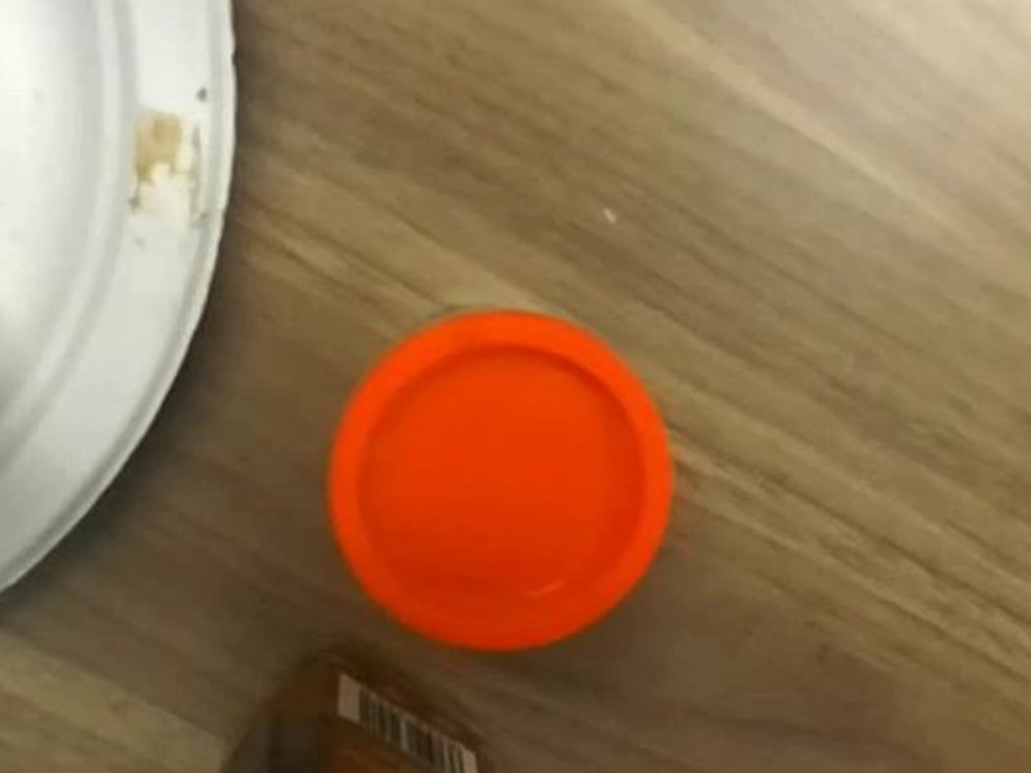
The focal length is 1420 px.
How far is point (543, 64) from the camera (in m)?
0.24
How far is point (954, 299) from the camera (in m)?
0.26
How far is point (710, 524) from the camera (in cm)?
27.3
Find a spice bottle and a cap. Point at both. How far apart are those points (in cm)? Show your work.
Spice bottle: pixel (394, 748), depth ≈ 23.9 cm
Cap: pixel (497, 462), depth ≈ 21.3 cm
Difference in the image plane ≈ 4.9 cm
Depth difference = 23.9 - 21.3 = 2.6 cm
Straight-line distance = √(difference in the image plane² + depth difference²) = √(4.9² + 2.6²) = 5.5 cm
